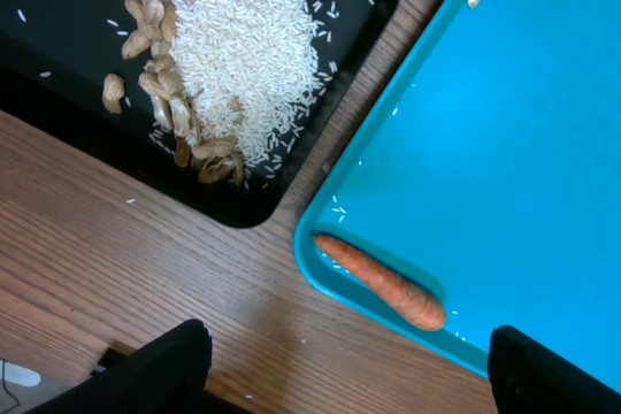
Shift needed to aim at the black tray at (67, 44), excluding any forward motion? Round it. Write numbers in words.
Seven inches to the left; two inches up.
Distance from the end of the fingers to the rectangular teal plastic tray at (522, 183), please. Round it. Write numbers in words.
Nine inches.
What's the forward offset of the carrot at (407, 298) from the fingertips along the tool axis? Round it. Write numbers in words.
Six inches.
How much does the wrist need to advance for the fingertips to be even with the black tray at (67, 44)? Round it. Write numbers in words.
Seven inches.
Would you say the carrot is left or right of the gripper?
Right.
